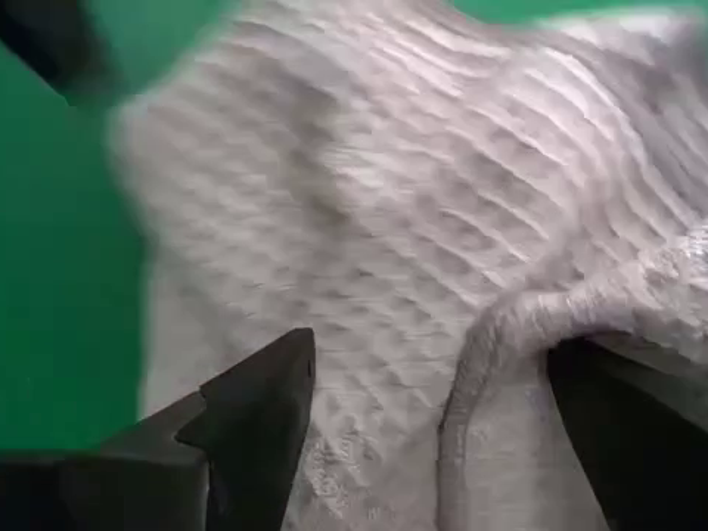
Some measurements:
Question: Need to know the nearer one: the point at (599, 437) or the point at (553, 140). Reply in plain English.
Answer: Comparing the point at (599, 437) and the point at (553, 140), the smaller distance from the camera belongs to the point at (599, 437).

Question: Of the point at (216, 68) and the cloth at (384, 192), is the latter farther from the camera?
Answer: nope

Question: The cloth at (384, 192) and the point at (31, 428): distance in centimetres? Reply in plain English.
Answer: Measured in 3D, the distance from the cloth at (384, 192) to the point at (31, 428) is 13.3cm.

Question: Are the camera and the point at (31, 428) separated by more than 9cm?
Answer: yep

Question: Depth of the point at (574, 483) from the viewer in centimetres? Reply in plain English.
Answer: Looking through the camera, the point at (574, 483) is about 10.2cm away.

